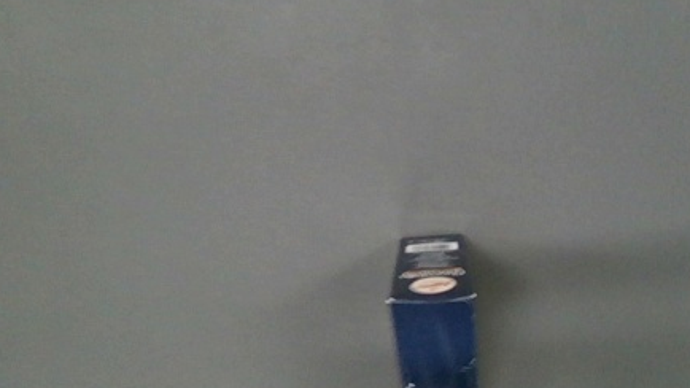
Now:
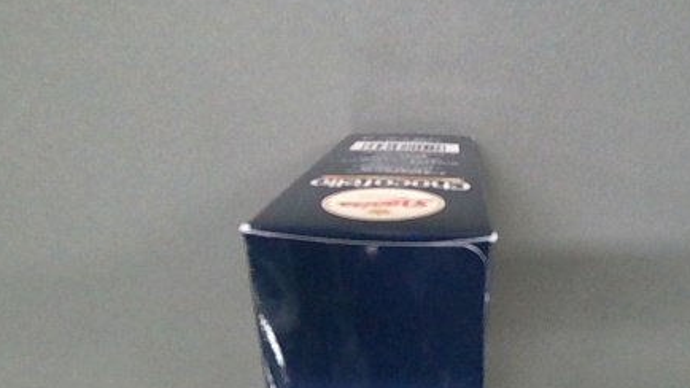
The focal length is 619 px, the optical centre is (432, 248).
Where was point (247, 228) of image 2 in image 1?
moved
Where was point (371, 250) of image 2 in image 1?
moved
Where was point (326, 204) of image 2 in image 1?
moved
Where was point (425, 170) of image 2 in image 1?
moved
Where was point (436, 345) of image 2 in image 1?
moved
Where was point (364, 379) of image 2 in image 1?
moved
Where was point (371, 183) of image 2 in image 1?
moved
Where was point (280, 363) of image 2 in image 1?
moved
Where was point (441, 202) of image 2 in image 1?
moved
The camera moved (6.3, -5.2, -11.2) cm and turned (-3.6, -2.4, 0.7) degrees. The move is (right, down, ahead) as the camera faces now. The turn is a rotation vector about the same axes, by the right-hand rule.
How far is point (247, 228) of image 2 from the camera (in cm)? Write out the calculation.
Match in image 1: it moved, so can't triangulate
Depth by eye: about 9.6 cm
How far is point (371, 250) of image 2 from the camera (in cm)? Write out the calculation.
Match in image 1: it moved, so can't triangulate
Depth by eye: about 9.5 cm
